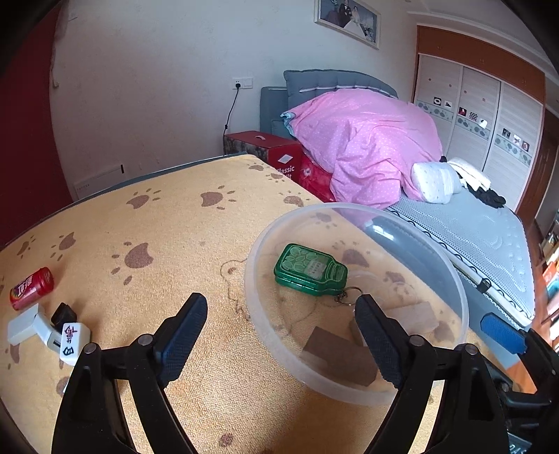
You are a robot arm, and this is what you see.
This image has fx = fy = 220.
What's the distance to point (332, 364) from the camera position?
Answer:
Close to 5 inches.
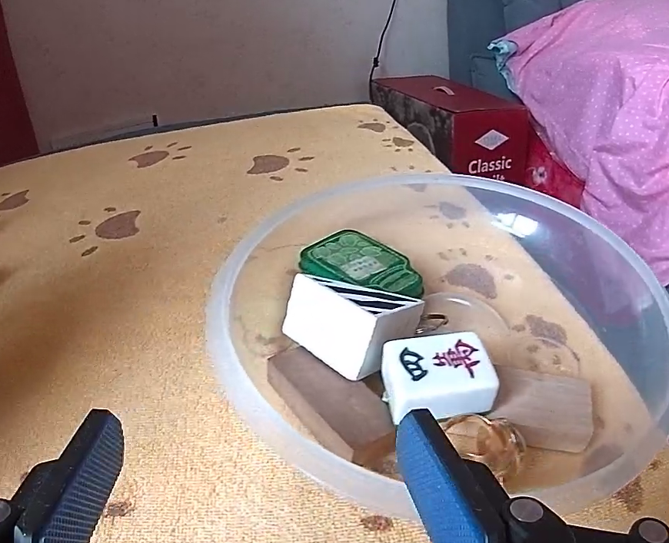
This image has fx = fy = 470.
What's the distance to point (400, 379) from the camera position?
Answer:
Close to 6 inches.
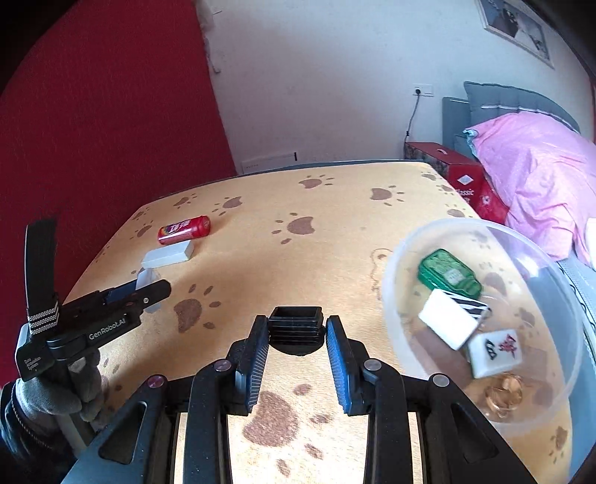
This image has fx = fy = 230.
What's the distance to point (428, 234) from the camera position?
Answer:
Close to 8 inches.
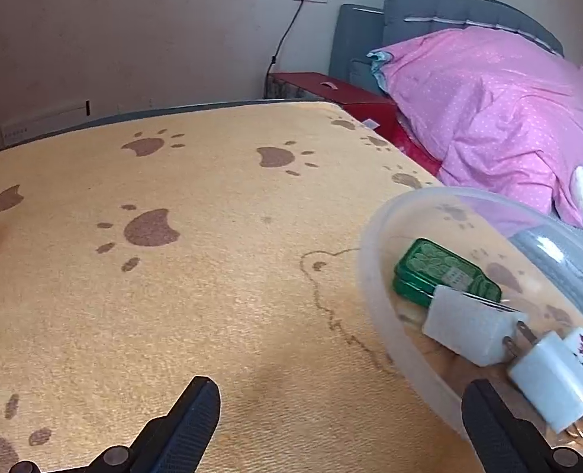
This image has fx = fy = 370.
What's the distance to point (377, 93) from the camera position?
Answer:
Close to 56 inches.
